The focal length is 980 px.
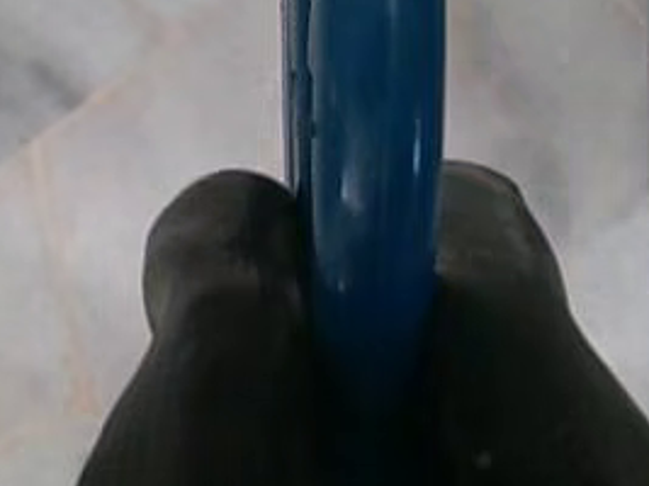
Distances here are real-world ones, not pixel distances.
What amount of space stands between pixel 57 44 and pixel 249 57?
0.129 metres

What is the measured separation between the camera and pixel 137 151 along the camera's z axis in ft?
2.106

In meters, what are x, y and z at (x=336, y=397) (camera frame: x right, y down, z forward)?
(0.001, 0.011, 0.070)

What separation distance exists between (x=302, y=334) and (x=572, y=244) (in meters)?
0.582

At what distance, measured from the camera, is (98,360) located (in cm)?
69.1

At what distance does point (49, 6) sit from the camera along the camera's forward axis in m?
0.620

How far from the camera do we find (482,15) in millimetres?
595

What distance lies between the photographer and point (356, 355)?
7.0 centimetres

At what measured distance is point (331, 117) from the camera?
0.067m

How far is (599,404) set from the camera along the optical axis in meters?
0.064

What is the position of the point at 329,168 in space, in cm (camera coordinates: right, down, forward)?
(0.0, -0.5, 6.8)

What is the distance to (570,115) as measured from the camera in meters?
0.607

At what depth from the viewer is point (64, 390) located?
70.1 centimetres

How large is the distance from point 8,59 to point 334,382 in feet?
2.017

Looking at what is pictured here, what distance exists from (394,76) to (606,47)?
0.565 metres

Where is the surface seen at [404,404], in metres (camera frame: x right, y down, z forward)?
(0.006, 0.011, 0.071)
